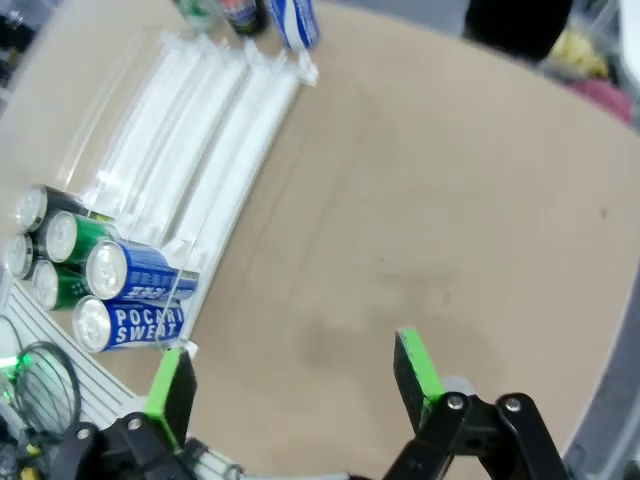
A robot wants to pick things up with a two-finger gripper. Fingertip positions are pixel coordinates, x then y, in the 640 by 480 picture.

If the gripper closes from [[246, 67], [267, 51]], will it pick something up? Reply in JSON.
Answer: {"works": true}

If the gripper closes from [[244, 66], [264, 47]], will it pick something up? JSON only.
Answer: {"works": true}

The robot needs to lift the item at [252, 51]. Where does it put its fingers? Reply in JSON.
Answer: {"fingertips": [[243, 67], [267, 48]]}

